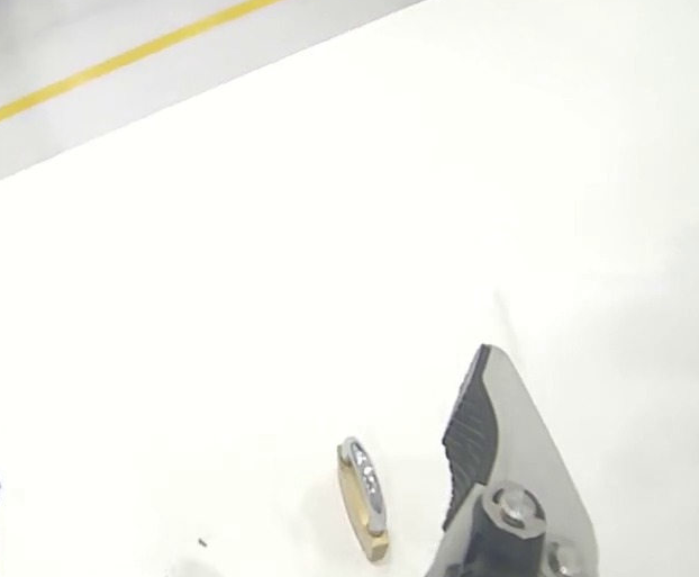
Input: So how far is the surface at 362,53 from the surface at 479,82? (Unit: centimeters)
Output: 10.1 centimeters
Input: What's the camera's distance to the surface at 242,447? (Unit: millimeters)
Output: 274 millimeters
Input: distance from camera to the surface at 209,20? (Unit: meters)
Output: 2.057 meters
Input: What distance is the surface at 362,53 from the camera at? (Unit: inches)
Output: 18.8 inches
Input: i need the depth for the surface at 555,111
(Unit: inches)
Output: 16.6 inches
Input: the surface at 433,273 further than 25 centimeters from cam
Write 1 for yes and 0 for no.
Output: 1
